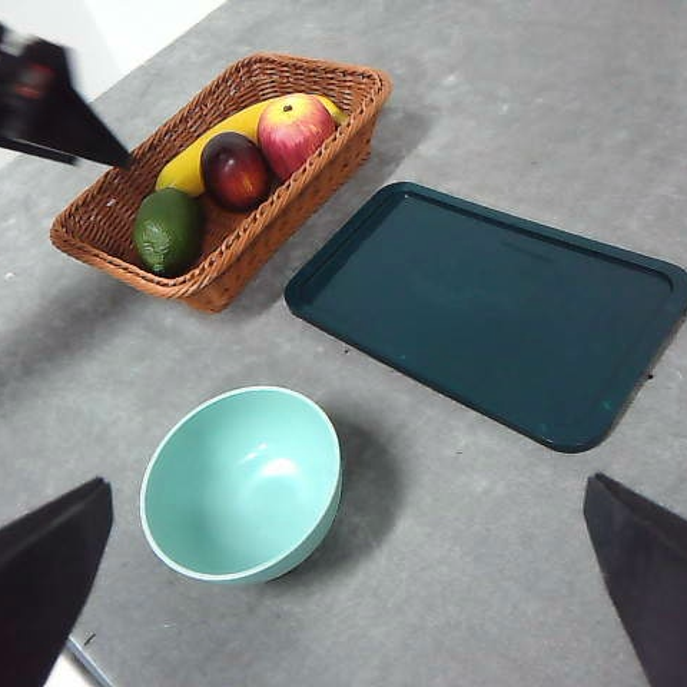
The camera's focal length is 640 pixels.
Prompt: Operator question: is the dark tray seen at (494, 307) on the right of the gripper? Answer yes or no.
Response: yes

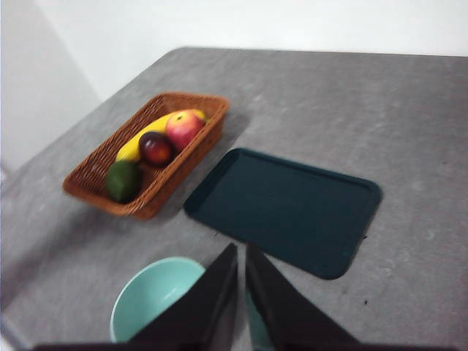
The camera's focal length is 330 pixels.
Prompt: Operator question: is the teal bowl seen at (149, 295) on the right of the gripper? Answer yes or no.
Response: no

